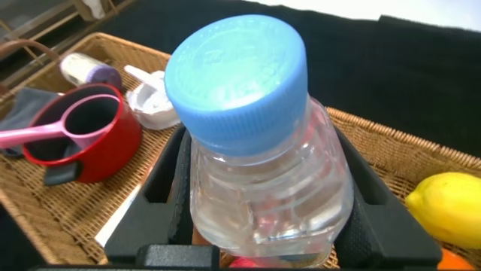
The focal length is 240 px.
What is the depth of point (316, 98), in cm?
38.9
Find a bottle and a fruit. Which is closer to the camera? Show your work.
Bottle: pixel (271, 179), depth ≈ 8.2 cm
Fruit: pixel (443, 202), depth ≈ 21.3 cm
Comparison: 8.2 < 21.3
Answer: bottle
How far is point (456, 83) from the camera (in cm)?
35.9
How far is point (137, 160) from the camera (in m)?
0.373
